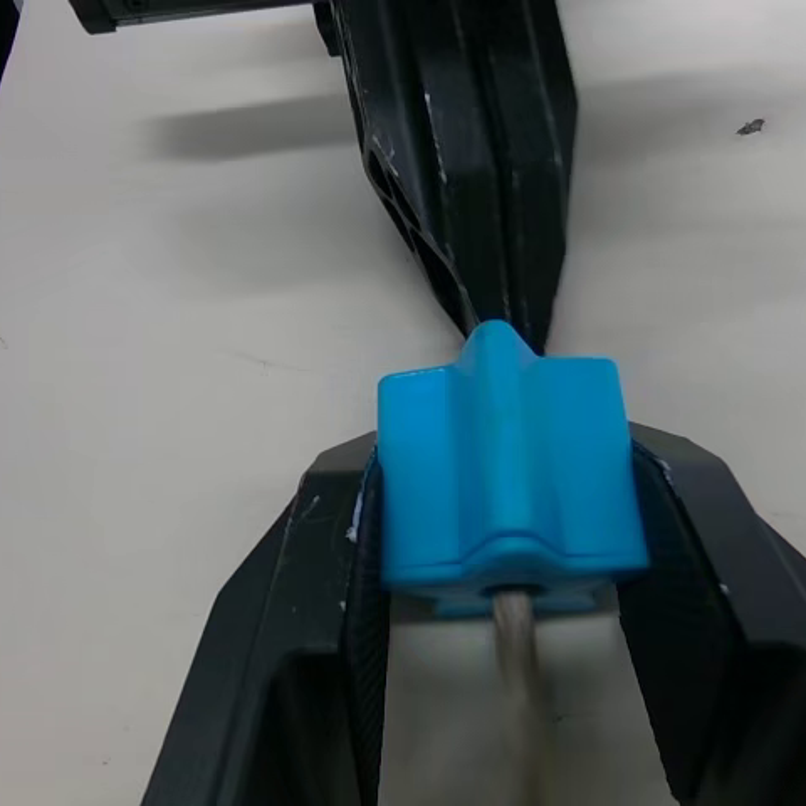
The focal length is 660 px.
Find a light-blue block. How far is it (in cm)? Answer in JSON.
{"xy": [511, 472], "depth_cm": 7.3}
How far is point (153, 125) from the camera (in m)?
0.149
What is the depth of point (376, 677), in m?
0.075
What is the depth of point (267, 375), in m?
0.116
